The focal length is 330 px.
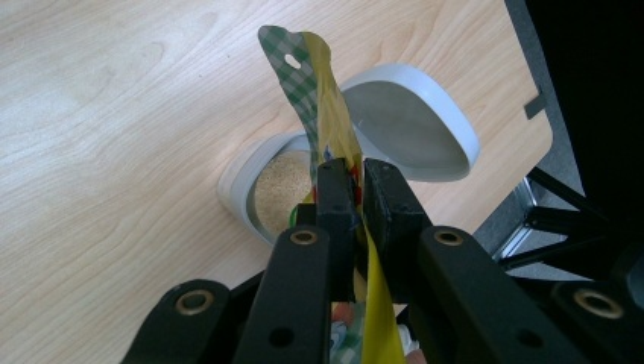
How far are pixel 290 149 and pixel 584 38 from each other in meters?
1.247

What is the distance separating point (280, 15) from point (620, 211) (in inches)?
59.88

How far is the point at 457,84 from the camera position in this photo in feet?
1.260

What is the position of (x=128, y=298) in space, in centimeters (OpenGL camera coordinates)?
(-15.0, -9.0, -25.4)

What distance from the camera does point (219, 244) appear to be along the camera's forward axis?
11.08 inches

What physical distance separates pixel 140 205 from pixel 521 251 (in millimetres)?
1614

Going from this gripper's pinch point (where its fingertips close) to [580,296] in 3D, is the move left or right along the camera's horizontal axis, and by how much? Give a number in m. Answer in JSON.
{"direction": "right", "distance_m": 0.037}

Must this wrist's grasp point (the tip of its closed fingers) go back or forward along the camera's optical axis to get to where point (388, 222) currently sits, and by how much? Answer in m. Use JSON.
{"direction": "back", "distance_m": 0.031}

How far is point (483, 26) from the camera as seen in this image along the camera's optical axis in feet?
1.296

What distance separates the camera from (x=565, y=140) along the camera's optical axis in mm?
1418

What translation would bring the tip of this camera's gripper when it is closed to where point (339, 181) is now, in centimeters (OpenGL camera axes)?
(-0.5, 0.2, 1.4)

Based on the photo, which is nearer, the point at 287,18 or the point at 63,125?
the point at 63,125

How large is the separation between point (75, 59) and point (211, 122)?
0.328 ft

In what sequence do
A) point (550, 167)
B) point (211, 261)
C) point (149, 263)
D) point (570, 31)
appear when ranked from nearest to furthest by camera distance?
point (149, 263)
point (211, 261)
point (570, 31)
point (550, 167)

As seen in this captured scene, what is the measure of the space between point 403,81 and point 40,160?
9.71 inches

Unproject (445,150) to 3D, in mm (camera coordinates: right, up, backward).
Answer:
(64, 16, -169)

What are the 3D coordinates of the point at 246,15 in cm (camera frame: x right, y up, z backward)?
(-6.4, 14.2, -27.9)

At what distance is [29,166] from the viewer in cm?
22.4

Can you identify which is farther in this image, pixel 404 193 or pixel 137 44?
pixel 137 44

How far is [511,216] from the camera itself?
142.2cm

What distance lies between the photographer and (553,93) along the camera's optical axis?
126.5 cm

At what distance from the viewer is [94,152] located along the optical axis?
23.9cm

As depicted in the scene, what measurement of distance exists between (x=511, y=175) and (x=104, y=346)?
47.5cm

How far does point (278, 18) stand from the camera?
0.953 feet

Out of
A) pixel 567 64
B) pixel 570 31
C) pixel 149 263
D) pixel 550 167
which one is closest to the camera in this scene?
pixel 149 263

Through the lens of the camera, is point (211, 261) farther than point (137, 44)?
Yes

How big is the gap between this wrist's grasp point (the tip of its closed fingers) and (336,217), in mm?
32
